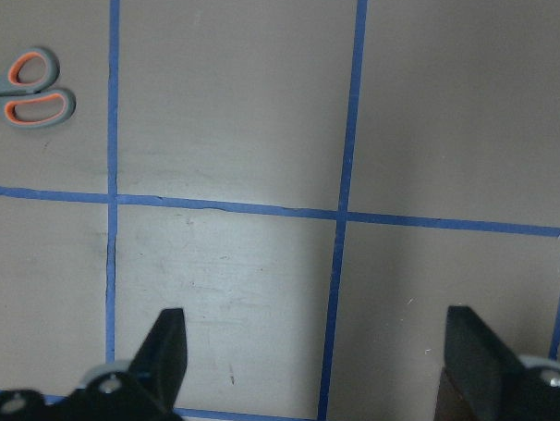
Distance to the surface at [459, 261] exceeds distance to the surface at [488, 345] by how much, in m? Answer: 0.323
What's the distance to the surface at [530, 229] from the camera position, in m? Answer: 0.428
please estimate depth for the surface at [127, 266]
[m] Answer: 0.454
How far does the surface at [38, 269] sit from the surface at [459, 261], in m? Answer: 0.438
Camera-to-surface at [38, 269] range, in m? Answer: 0.459
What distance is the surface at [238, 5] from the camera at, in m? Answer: 0.408
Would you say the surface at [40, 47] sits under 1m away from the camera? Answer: Yes.
